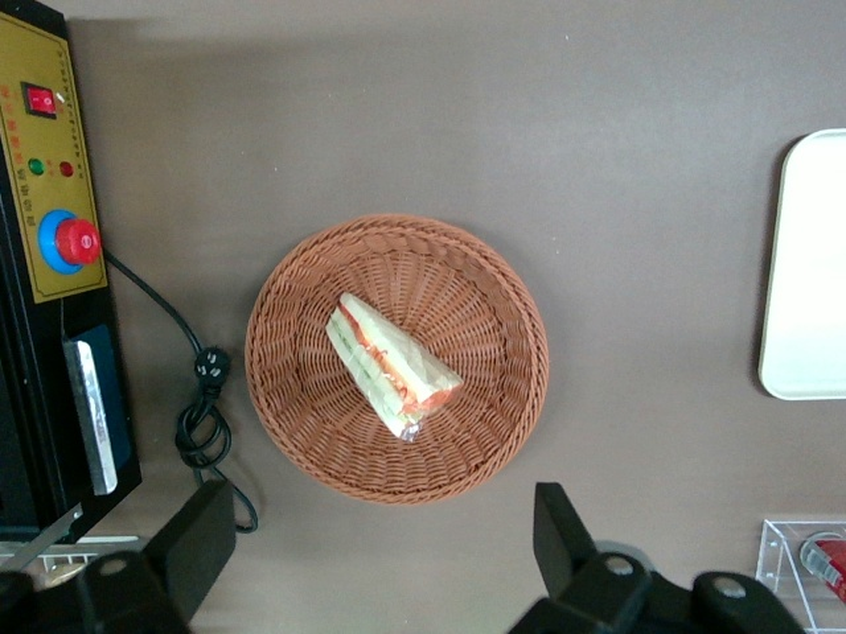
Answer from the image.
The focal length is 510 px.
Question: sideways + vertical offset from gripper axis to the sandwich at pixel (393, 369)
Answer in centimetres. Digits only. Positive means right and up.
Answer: [-1.5, -3.3]

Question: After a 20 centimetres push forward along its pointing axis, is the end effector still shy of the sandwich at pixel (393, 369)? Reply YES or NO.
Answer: YES

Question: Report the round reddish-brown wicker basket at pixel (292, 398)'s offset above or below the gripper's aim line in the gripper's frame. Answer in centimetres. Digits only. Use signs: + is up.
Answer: -8.7

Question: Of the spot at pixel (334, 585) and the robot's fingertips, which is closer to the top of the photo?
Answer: the robot's fingertips

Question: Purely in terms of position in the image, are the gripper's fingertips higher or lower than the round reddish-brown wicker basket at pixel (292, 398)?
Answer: lower

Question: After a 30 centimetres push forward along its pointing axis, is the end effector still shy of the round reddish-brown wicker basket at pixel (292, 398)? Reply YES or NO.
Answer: YES

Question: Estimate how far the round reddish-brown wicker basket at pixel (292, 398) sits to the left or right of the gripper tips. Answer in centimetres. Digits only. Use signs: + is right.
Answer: -12.6

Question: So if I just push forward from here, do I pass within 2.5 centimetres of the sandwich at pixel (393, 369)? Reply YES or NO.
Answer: NO

